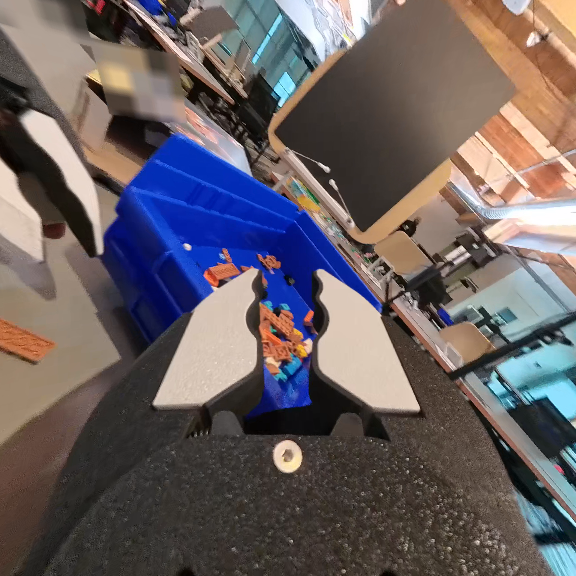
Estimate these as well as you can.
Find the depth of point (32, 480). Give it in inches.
5.2 inches
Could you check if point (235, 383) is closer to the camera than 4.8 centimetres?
no
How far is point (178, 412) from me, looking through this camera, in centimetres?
6.1 centimetres
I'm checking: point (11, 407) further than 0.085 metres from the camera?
yes
